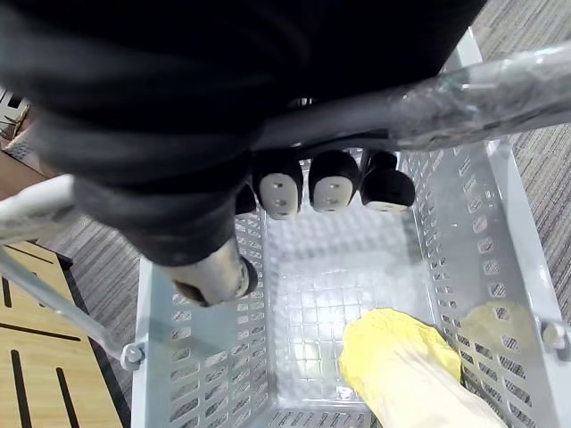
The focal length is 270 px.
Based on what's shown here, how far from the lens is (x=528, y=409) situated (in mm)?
154

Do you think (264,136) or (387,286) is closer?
(264,136)

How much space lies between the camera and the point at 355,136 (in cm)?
8.0

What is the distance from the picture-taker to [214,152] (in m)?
0.06

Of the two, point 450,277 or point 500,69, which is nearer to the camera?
point 500,69

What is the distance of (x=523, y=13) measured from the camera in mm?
727

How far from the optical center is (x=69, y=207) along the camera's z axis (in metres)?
0.10

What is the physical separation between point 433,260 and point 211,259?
11.88 inches

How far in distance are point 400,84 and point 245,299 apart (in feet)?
0.96

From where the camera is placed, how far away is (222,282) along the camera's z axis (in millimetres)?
88

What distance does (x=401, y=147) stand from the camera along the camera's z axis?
7.9 centimetres

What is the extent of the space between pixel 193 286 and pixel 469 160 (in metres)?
0.20

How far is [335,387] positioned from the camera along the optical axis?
0.32 m

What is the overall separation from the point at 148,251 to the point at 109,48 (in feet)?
0.15

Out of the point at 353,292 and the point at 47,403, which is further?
the point at 47,403

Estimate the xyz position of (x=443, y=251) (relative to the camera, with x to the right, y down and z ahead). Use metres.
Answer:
(0.166, 0.028, 0.271)

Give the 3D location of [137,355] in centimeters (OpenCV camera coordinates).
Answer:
(-10.1, 9.5, 19.3)

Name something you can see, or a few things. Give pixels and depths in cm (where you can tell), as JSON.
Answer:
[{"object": "basket handle", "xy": [500, 85], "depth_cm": 6.1}, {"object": "yellow vegetable", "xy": [401, 366]}]
